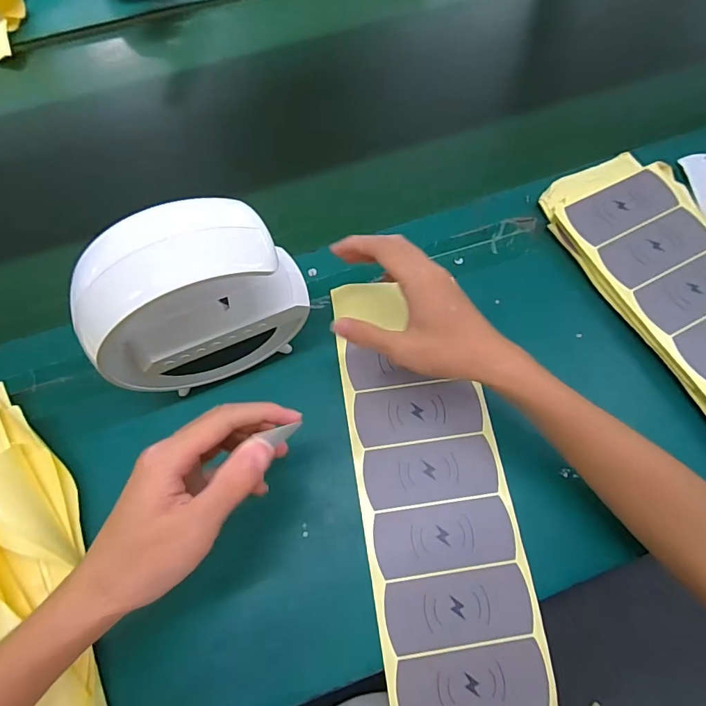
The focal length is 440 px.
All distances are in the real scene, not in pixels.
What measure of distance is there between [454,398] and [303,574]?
0.188 m

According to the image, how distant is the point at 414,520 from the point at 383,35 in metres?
0.590

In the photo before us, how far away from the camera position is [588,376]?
399 millimetres

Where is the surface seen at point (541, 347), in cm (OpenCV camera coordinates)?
(17.6, -0.4, 41.2)

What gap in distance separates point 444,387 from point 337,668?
9.05 inches

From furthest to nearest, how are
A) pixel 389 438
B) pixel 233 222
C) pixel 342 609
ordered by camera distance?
pixel 389 438
pixel 342 609
pixel 233 222

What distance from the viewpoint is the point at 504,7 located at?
2.046 ft

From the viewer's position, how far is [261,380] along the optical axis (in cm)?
38.8

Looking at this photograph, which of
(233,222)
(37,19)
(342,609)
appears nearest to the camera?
(233,222)

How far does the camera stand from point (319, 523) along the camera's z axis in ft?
1.108

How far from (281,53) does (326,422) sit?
487 mm

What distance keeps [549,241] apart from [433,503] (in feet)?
0.912

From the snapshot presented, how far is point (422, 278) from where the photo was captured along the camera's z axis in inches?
11.61

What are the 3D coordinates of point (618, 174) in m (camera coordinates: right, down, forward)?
(0.264, -0.176, 0.451)

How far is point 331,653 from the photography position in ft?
0.982

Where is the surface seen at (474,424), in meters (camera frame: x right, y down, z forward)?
(0.103, 0.062, 0.369)

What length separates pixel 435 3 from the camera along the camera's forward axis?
0.610 meters

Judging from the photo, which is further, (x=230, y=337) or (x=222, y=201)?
(x=230, y=337)

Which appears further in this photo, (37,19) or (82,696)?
(37,19)

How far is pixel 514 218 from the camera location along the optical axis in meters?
0.451

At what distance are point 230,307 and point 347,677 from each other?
27.3 centimetres

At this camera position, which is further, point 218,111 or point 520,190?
point 218,111

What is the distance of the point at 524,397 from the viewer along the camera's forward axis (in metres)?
0.287
